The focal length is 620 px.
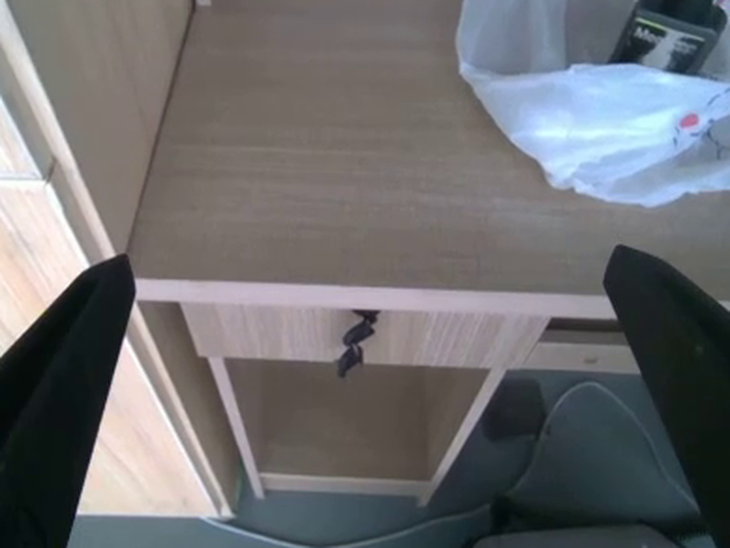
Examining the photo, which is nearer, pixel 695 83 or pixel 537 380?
pixel 695 83

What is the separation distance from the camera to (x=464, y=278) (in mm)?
446

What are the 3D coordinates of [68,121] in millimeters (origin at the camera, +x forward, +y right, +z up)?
(324, -160, 83)

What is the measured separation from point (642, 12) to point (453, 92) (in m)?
0.156

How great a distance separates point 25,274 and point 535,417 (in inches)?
38.73

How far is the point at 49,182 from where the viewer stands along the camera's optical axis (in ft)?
1.060

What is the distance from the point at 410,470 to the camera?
38.83 inches

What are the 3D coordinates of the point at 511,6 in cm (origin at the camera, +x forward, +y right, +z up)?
(59.4, 13.6, 24.9)

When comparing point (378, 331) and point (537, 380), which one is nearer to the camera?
point (378, 331)

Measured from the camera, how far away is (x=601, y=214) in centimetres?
49.2

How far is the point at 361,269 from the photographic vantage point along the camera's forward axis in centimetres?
44.3

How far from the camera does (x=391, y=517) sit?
104.2 centimetres

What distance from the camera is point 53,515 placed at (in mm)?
90

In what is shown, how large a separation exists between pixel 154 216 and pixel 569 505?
0.916 m

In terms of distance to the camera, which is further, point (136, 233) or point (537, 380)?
point (537, 380)

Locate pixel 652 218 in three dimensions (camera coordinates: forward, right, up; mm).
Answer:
(495, 221, 42)

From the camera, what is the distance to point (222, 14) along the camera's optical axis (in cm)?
61.1

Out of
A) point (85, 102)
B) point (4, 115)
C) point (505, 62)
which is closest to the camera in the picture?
point (4, 115)

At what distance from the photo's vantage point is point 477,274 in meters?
0.449

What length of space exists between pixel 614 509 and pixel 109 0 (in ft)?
3.535

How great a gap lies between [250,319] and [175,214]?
0.338 ft

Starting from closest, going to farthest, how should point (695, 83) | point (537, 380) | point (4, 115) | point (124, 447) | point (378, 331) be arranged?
point (4, 115)
point (695, 83)
point (378, 331)
point (124, 447)
point (537, 380)

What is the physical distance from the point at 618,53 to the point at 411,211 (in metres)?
0.207
